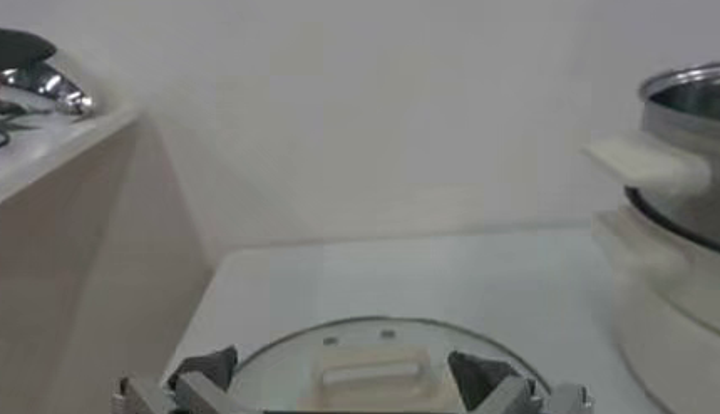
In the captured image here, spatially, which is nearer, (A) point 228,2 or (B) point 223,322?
(B) point 223,322

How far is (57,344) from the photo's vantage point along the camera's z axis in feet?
2.560

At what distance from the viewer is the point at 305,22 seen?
0.610 m

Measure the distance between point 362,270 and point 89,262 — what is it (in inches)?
15.11

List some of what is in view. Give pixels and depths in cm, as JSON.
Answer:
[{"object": "cover", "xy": [374, 354], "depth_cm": 39.4}]

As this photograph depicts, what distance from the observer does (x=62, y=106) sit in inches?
22.69

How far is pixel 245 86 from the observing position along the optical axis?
0.636 metres

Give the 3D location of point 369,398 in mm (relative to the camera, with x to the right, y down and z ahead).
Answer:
(6, 138, 396)

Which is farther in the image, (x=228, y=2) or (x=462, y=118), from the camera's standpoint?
(x=462, y=118)

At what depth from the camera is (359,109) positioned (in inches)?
25.40

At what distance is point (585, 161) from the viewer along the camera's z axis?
26.27 inches

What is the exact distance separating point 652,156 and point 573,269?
0.274 m

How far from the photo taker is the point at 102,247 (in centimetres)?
71.8

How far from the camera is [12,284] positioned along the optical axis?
74.3 centimetres

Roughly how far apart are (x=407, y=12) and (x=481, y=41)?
0.284 ft

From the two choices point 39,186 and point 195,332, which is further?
point 39,186

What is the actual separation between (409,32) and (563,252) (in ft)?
0.980

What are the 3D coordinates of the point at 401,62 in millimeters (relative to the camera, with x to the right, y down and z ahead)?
(45, -160, 625)
